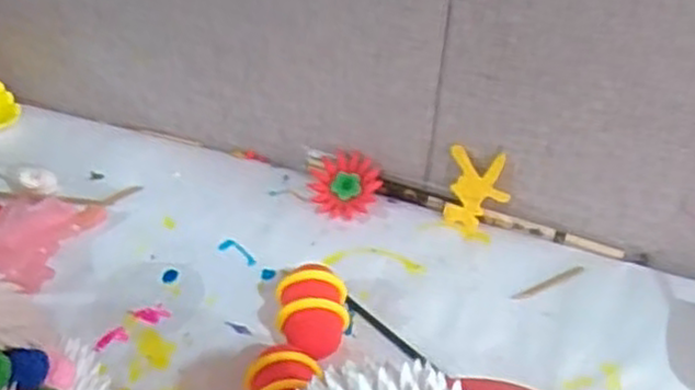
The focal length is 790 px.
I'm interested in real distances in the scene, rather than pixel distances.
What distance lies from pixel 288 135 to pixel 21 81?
22.7cm

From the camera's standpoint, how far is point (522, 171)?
1.656ft

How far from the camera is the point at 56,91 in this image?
60.3 centimetres

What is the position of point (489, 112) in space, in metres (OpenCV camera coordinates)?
(0.087, -0.051, 0.486)

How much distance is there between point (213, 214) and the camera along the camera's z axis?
531 mm

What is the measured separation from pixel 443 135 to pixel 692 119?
14.7 cm

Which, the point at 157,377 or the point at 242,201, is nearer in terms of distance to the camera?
the point at 157,377

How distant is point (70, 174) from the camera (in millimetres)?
549

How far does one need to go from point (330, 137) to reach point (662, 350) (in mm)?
246

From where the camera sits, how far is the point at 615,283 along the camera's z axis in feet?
1.62

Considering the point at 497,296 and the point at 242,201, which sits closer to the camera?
the point at 497,296

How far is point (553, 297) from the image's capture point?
48.8 centimetres

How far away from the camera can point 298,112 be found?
1.760 feet

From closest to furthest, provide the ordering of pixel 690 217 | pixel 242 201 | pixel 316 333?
pixel 316 333
pixel 690 217
pixel 242 201

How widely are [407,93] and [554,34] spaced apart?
4.02 inches

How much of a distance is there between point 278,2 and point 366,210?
14.7cm

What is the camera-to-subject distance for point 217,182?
0.56 m

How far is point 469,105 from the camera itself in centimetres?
48.9

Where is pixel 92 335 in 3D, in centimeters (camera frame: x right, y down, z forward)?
(-14.5, 8.0, 45.0)

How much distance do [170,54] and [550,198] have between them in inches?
10.78

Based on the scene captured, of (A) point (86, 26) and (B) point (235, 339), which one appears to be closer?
(B) point (235, 339)

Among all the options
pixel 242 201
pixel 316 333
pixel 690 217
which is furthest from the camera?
pixel 242 201

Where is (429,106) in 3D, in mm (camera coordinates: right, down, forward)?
(52, -56, 501)
